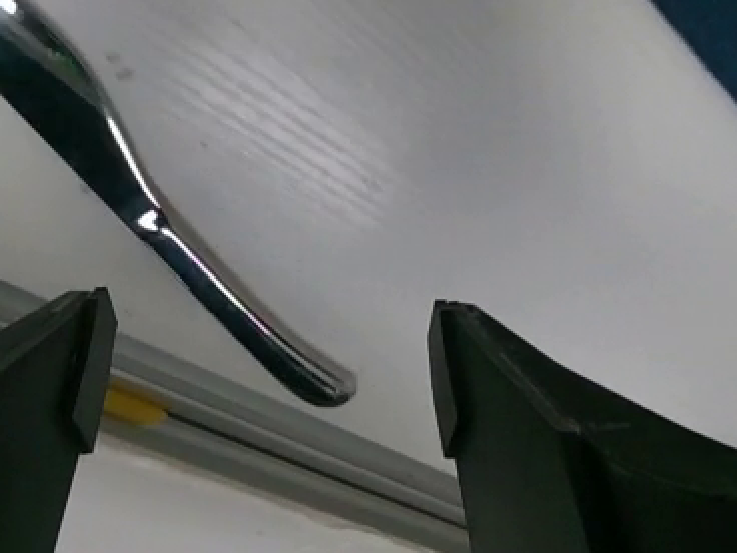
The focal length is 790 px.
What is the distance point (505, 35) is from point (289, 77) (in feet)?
0.19

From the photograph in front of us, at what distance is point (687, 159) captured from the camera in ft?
0.82

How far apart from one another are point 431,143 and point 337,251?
4.7cm

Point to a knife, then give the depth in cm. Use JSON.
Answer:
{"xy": [59, 115], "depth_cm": 19.6}

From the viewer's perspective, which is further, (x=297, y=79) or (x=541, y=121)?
(x=541, y=121)

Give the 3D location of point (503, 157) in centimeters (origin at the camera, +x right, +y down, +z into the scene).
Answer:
(4.0, -3.6, 23.6)

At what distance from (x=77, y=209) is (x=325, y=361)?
0.11 meters

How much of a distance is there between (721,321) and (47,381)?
0.874 ft

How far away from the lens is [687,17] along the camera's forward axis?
0.21m

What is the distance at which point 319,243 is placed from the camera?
0.25 meters

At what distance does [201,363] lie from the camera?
276 mm

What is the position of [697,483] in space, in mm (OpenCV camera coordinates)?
(26, 17, 67)

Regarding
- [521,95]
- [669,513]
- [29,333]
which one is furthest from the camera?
[521,95]

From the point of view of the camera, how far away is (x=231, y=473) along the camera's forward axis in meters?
0.32

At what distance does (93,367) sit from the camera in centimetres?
14.4

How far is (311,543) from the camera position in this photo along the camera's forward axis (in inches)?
14.25

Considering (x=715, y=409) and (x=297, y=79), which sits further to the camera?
(x=715, y=409)

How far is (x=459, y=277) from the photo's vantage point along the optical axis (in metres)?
0.27
